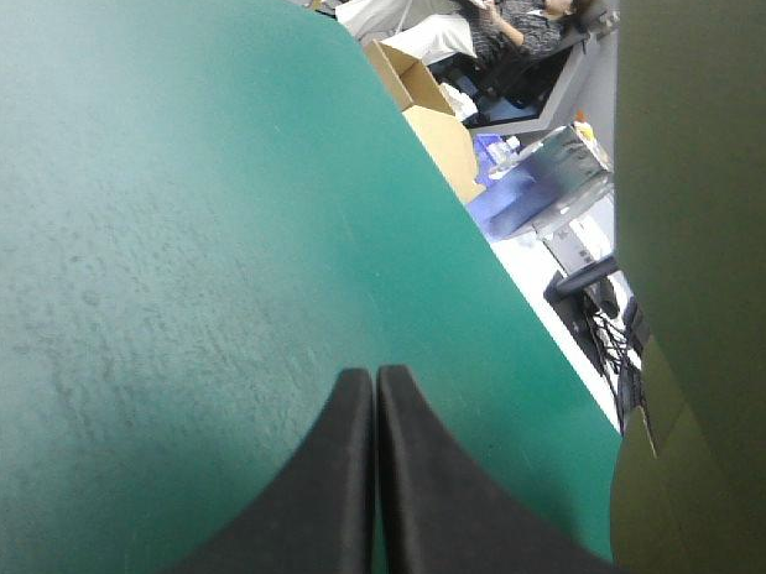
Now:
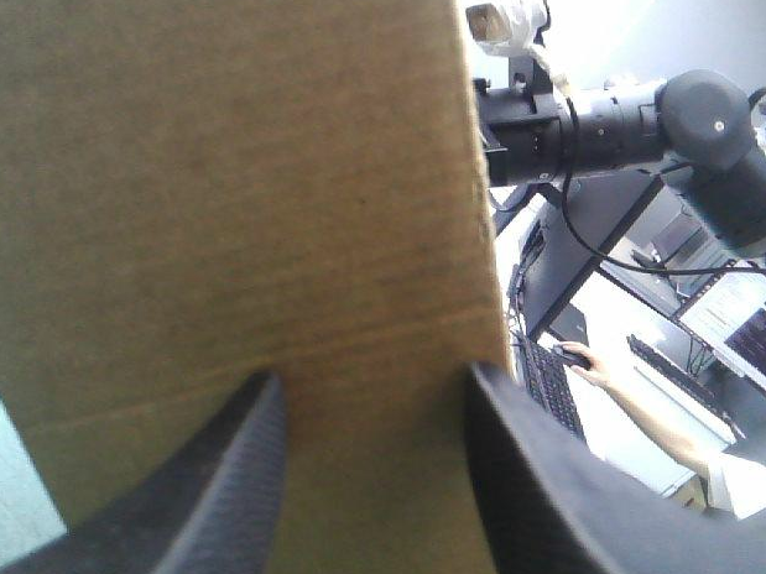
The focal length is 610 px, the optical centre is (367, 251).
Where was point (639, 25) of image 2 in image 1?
out of view
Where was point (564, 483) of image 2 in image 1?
on the gripper
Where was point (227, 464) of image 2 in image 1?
on the gripper
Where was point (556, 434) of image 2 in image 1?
on the gripper
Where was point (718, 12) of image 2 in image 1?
out of view
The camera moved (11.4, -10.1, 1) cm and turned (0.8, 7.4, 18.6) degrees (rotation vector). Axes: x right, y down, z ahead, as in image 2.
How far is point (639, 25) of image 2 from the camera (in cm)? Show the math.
Match in image 1: out of view, so can't triangulate
Depth: about 211.2 cm
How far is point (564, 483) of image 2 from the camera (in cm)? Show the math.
Match in image 1: it moves with the camera, so can't triangulate
Depth: about 7.6 cm
